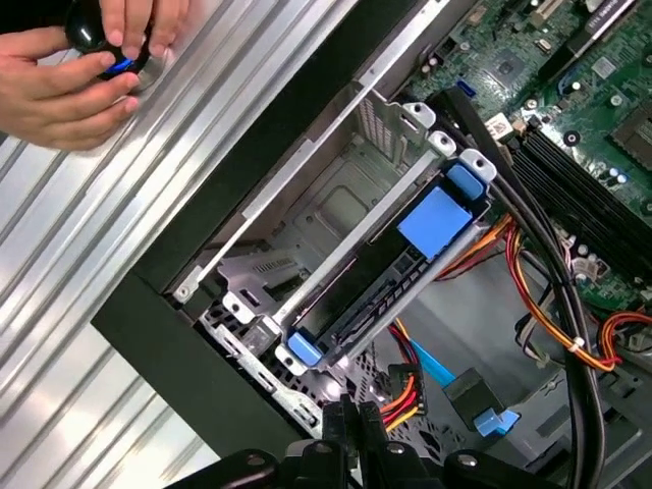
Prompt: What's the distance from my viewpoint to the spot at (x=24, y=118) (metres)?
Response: I'd say 0.318 m.

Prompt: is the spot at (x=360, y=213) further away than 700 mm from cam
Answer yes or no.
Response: no

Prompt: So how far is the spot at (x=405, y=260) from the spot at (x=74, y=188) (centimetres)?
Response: Approximately 33.9 cm.

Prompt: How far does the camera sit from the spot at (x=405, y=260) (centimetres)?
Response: Somewhere near 18.4 cm.

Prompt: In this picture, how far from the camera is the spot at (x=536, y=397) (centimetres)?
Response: Roughly 26.9 cm from the viewpoint.

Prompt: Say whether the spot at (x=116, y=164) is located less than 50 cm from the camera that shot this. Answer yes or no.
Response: yes

